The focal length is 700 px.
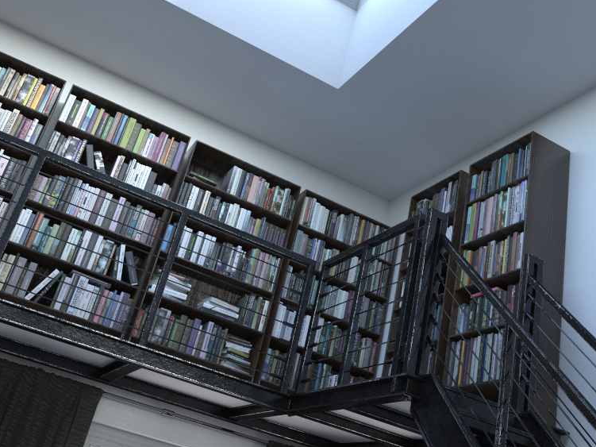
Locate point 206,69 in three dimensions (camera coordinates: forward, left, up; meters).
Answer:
(4.82, 0.63, 1.06)

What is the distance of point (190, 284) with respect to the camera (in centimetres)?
493

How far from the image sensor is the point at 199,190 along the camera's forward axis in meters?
4.89

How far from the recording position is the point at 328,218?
17.4ft

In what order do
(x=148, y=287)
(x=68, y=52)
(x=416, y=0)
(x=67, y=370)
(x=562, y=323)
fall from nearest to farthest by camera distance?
(x=562, y=323) < (x=416, y=0) < (x=67, y=370) < (x=148, y=287) < (x=68, y=52)

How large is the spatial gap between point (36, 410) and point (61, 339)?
2.91 ft

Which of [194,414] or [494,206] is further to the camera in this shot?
[194,414]

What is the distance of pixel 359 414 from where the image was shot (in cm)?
363

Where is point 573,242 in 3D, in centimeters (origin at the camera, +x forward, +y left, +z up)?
(381, -149, -10)

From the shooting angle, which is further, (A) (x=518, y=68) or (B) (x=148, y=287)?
(B) (x=148, y=287)

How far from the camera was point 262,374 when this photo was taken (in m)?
4.69

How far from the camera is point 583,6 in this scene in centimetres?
359

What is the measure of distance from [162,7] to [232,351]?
2.24 meters

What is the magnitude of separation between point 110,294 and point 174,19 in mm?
1774

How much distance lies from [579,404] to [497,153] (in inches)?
89.7

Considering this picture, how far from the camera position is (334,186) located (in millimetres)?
5742

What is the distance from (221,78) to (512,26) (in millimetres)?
2008

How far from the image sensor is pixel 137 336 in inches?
173

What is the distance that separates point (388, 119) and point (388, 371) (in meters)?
1.71

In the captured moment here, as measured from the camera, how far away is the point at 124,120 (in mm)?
4779

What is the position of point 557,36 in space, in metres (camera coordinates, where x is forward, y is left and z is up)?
(3.83, -1.43, 1.03)

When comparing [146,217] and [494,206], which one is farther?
[146,217]

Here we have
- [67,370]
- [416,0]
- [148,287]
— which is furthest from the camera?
[148,287]
